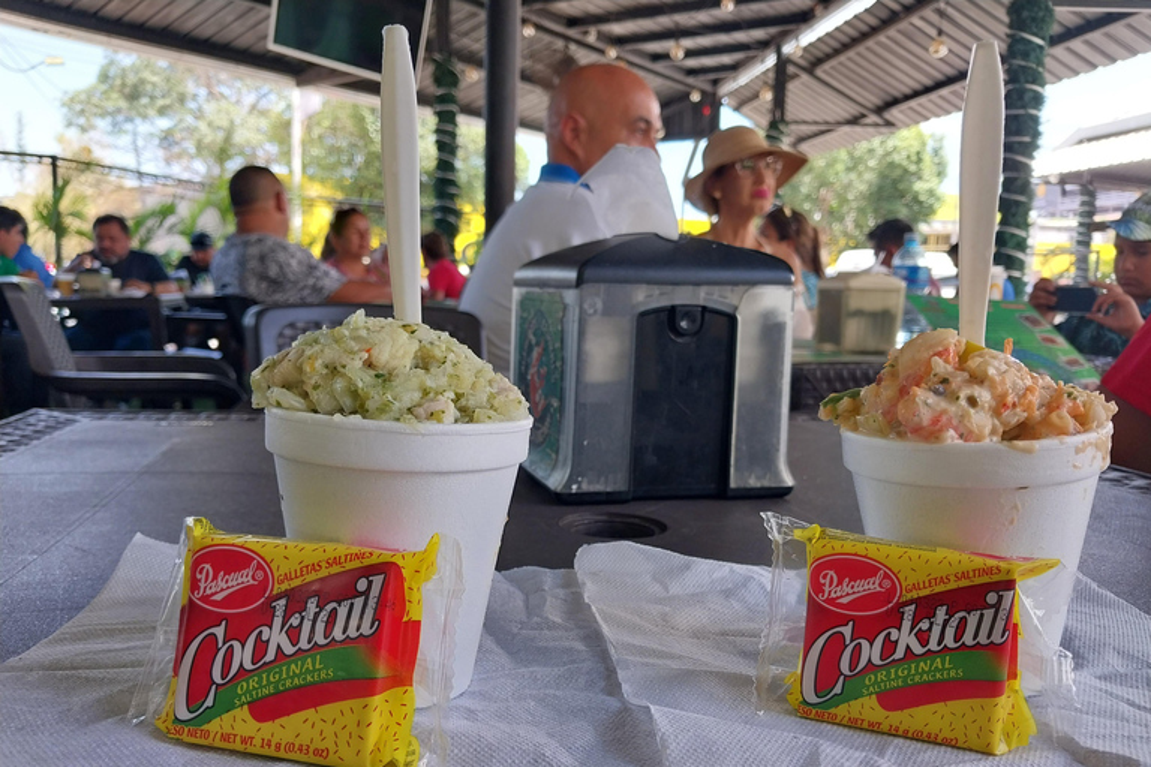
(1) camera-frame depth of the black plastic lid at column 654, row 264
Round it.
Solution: 64 centimeters
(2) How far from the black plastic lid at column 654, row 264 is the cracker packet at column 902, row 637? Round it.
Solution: 28 centimeters
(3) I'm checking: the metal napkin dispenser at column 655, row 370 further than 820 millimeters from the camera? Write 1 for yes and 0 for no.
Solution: 0
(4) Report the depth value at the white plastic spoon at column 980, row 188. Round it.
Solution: 45 centimeters
